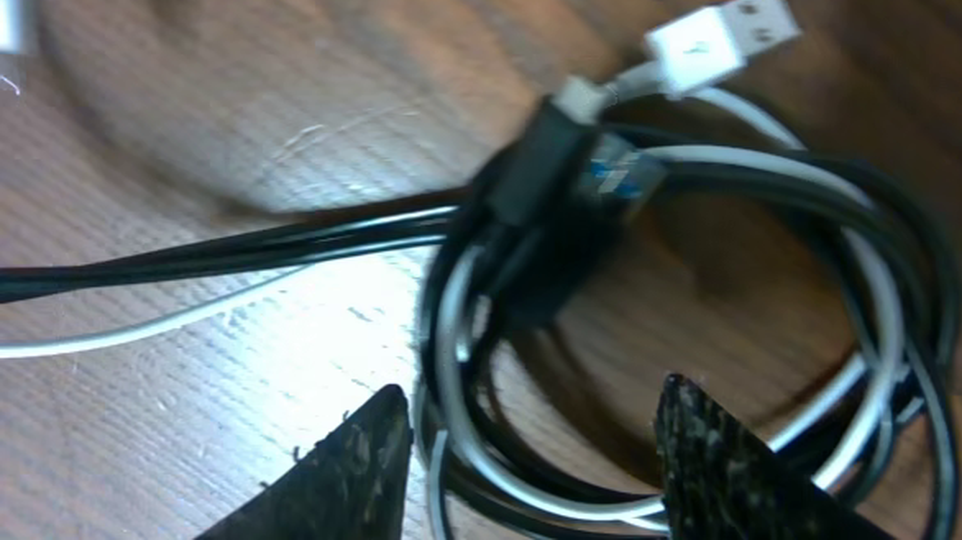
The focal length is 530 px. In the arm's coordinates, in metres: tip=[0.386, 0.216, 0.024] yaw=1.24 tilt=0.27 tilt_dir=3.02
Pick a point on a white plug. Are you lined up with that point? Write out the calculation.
White plug: pixel (701, 46)
Spot straight below the gripper: (528, 365)
Offset right in the image ≈ 0.033 m
Offset up in the image ≈ 0.070 m
Image right, in the arm's axes = (cos(yaw), sin(yaw)) = (cos(1.24), sin(1.24)) = (0.325, 0.946)
Image up, in the arm's axes = (-sin(yaw), cos(yaw)) = (-0.946, 0.325)
Move = offset right × image right + offset up × image up = 0.033 × (0.325, 0.946) + 0.070 × (-0.946, 0.325) = (-0.055, 0.054) m
Goal = tip + move = (0.386, 0.216) + (-0.055, 0.054) = (0.331, 0.270) m
Distance to move = √((-0.055)² + 0.054²) = 0.077 m
Lined up (within 0.02 m)? 0.077 ≥ 0.02, so no
